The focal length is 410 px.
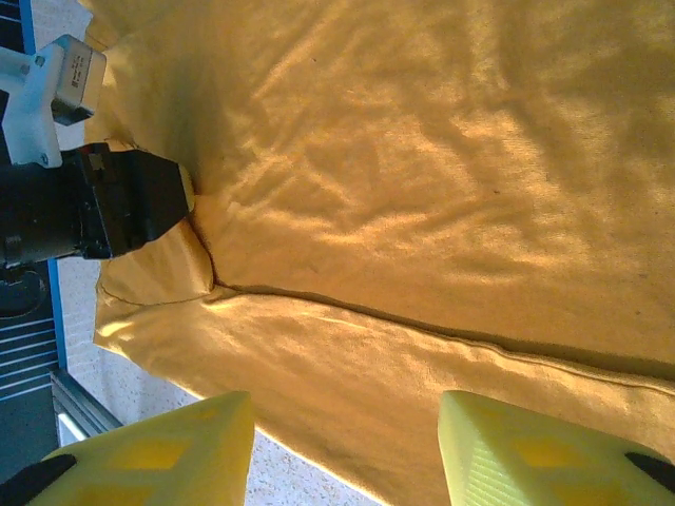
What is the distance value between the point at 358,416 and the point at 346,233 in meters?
0.110

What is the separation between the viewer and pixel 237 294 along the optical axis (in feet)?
0.991

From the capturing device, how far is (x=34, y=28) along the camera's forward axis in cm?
50.5

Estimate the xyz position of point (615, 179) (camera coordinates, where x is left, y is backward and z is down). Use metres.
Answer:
(-0.102, -0.151, -0.029)

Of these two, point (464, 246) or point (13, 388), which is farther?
point (13, 388)

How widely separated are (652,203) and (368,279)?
0.427 ft

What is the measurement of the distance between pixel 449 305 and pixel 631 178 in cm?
9.0

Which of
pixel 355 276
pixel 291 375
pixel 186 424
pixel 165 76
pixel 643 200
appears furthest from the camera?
pixel 165 76

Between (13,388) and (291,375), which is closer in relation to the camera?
(291,375)

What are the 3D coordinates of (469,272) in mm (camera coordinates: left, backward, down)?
(-61, -192, 7)

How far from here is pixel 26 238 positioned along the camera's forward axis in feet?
0.711

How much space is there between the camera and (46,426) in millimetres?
686

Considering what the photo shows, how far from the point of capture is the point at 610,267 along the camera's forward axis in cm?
15.6

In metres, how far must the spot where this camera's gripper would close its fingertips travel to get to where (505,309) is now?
0.116

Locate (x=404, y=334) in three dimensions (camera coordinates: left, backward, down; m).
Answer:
(-0.034, -0.218, 0.041)

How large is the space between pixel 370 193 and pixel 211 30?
0.175m

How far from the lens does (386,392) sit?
23.2 centimetres

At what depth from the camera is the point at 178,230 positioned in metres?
0.320

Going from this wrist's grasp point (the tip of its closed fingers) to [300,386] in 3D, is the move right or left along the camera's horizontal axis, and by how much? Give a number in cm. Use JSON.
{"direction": "left", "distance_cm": 2.8}

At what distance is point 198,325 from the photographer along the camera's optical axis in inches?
13.72

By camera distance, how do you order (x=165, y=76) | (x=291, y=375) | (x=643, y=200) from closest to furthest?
1. (x=643, y=200)
2. (x=291, y=375)
3. (x=165, y=76)

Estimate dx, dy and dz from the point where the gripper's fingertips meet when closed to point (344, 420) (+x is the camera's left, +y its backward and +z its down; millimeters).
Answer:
(-2, -161, 66)

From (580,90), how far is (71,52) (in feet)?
0.883

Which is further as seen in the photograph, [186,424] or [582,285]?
[582,285]

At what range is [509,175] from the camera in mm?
174

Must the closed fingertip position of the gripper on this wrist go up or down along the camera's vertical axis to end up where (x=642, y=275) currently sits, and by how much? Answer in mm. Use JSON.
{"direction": "up", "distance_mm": 28}

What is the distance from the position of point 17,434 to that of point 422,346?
0.750 m
